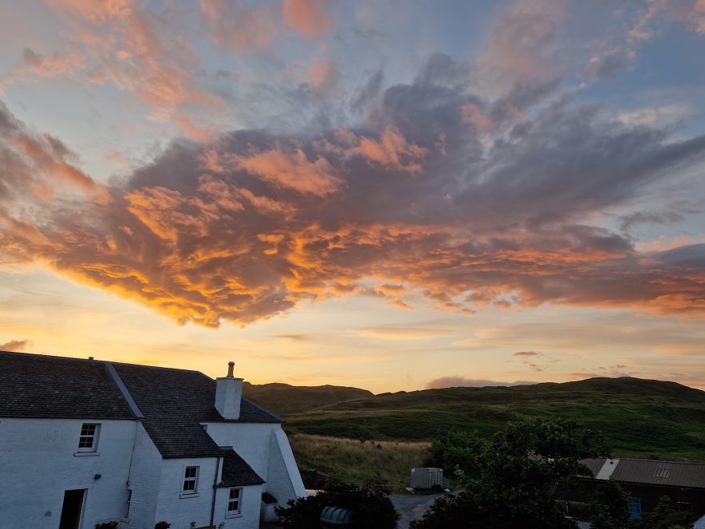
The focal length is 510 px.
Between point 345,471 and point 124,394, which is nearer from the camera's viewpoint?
point 124,394

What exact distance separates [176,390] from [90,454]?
784 centimetres

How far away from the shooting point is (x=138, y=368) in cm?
3524

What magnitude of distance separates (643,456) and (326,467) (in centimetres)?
5420

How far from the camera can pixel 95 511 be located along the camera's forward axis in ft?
88.6

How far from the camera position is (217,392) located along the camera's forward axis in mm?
34828

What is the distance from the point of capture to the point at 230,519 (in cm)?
2983

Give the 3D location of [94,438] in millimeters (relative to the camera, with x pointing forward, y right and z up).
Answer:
(27823, -13690, -9258)

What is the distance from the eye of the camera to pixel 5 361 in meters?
28.7

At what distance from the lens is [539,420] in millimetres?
23034

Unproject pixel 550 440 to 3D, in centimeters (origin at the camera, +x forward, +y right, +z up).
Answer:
(2195, 861, -762)

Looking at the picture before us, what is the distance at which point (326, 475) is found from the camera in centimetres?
4697

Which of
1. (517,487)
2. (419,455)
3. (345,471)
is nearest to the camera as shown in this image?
(517,487)

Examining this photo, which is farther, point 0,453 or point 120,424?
point 120,424

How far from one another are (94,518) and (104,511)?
0.56 metres

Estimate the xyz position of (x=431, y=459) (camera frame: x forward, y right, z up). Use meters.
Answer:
(61.05, 9.45, -23.38)

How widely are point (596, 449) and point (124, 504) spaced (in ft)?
79.0

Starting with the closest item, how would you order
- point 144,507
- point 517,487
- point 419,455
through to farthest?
point 517,487 < point 144,507 < point 419,455

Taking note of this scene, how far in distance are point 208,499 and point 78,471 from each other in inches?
269

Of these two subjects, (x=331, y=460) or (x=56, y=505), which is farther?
(x=331, y=460)

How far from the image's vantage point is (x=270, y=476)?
34888 mm

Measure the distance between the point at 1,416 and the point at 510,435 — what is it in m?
23.6

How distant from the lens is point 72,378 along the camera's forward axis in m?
30.0
